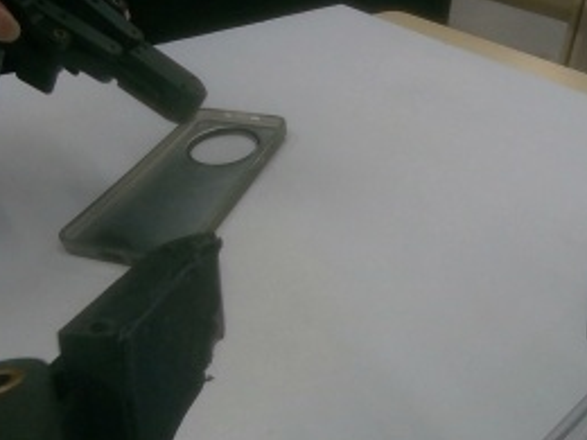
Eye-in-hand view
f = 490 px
<question>which is deeper point <290, 242> or the case at <165, 197>
A) the case at <165, 197> B) point <290, 242></question>
<answer>A</answer>
<question>Given point <482, 25> and point <75, 62>, return the one farther from the camera.
A) point <482, 25> B) point <75, 62></question>
<answer>A</answer>
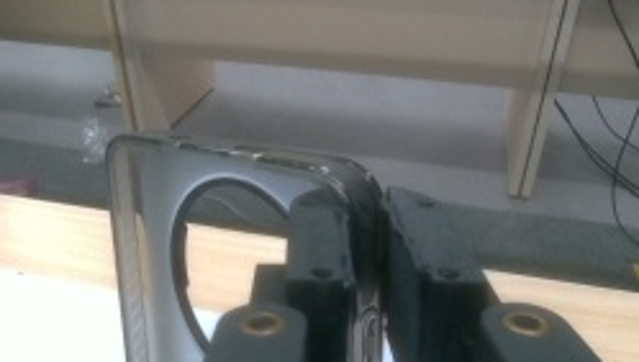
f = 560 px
<question>which is deeper point <588, 8> or point <65, 96>
A) point <65, 96> B) point <588, 8></question>
<answer>A</answer>
<question>Given point <316, 14> and point <68, 86>, return the one farther from the camera.
A) point <316, 14> B) point <68, 86></question>
<answer>B</answer>
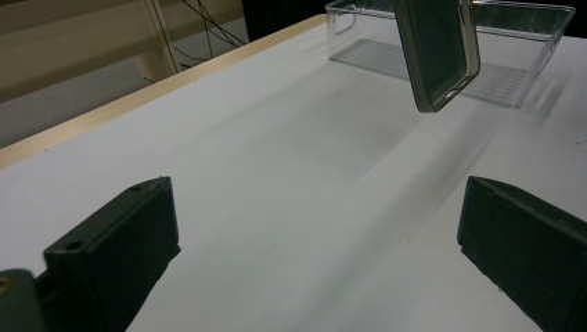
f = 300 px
<question>which is deeper point <544, 296> or point <105, 43>
A) point <105, 43> B) point <544, 296></question>
<answer>A</answer>
<question>Given point <236, 143> and point <344, 40>, return the one farther from the camera.
A) point <344, 40> B) point <236, 143></question>
<answer>A</answer>
